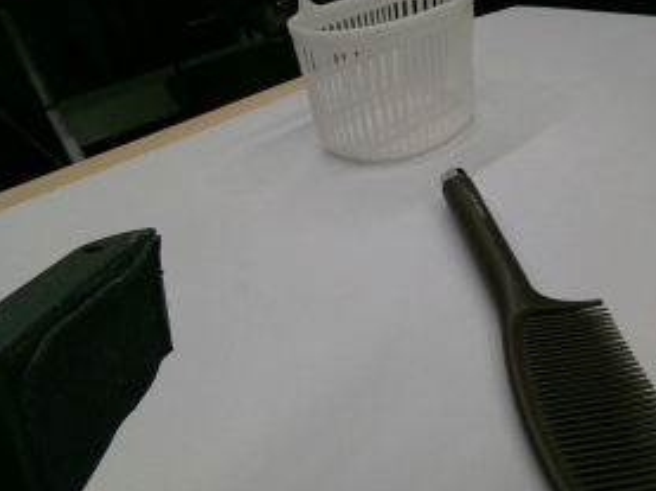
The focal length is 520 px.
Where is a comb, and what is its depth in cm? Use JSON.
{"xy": [579, 378], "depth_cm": 19.3}
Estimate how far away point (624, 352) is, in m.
0.204
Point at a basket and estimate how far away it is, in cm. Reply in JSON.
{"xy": [387, 69], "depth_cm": 31.8}
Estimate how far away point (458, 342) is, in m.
0.221
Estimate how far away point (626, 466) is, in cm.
16.6
